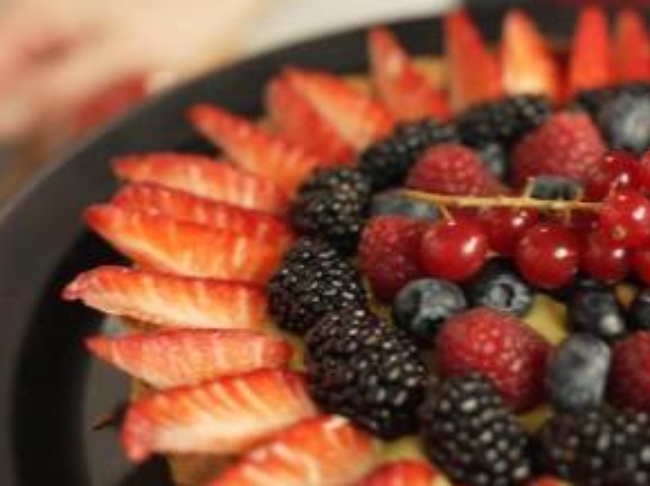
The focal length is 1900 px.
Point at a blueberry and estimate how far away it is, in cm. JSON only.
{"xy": [579, 374], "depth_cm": 30.5}
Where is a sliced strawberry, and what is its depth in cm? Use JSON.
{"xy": [190, 354], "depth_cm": 31.7}
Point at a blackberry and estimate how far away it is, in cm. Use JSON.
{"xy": [628, 455], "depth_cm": 29.2}
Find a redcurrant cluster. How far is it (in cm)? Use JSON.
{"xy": [637, 232], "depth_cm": 31.6}
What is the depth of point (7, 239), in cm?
36.2
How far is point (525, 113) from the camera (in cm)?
37.0
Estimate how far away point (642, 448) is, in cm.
29.2
